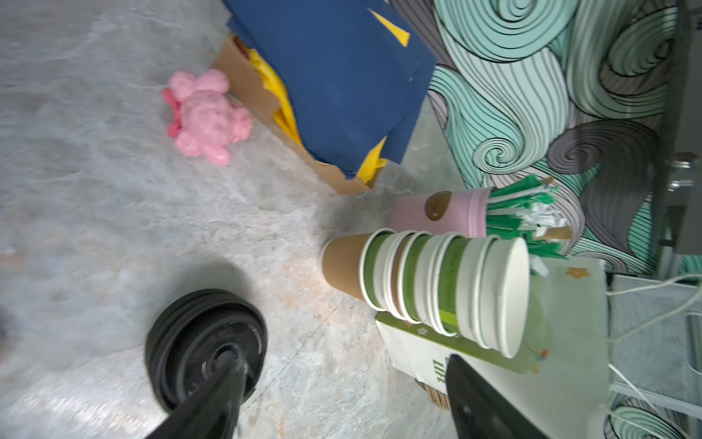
<question>how much sideways and how much vertical for the gripper to target the pink toy located at (210,124)</question>
<answer>11.0 centimeters left and 6.7 centimeters up</answer>
<question>How far does the TCP still need to travel forward to reach the level of the pink toy located at (210,124)?</question>
<answer>around 15.9 centimeters</answer>
